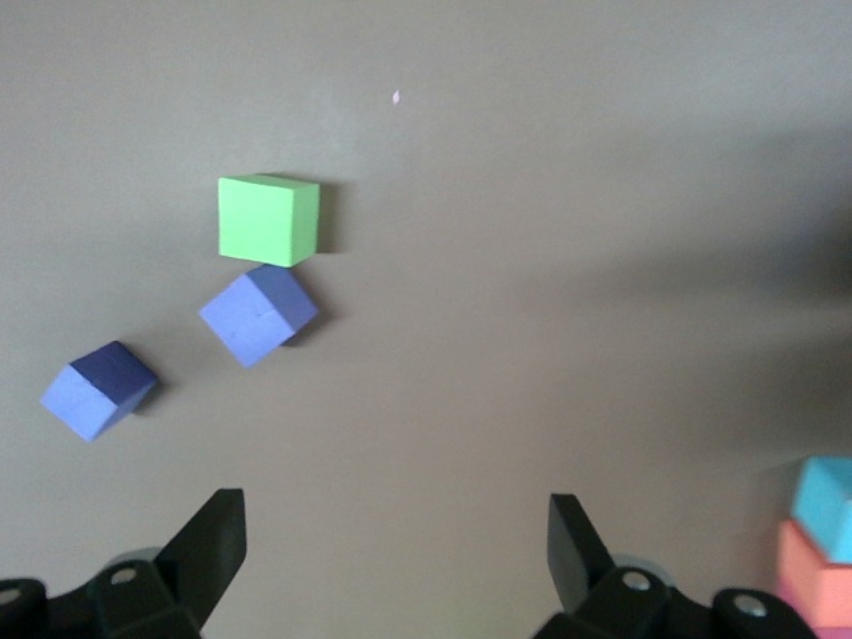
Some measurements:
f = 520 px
If a marble started at the green block at (268, 212) and rolled straight toward the right edge of the photo, would it cross the photo's centre line? Yes.
If a sheet slid horizontally across the camera's lens and covered the green block at (268, 212) before the light blue cube at (823, 495), which side did it come in from, left or right? Left.
If someone blew on the light blue cube at (823, 495) from the side facing the middle of the photo, which way would it drift in the image, right or left? Right.
